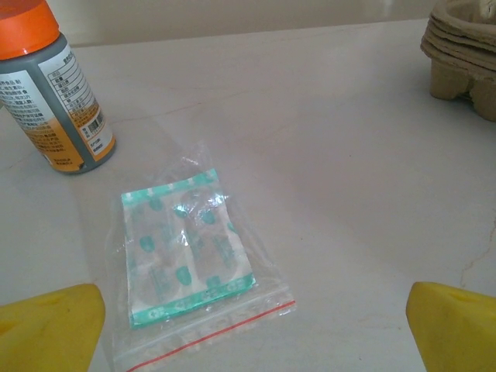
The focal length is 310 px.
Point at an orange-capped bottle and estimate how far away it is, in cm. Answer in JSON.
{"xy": [54, 93], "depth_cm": 18.7}
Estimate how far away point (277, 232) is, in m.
0.185
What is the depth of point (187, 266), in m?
0.171
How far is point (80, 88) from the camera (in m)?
0.202
